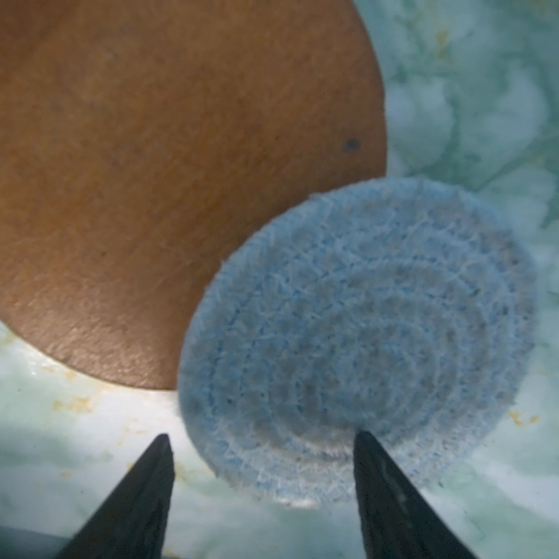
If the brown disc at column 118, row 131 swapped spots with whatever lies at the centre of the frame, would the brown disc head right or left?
right
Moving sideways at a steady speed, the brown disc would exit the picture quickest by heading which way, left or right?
left
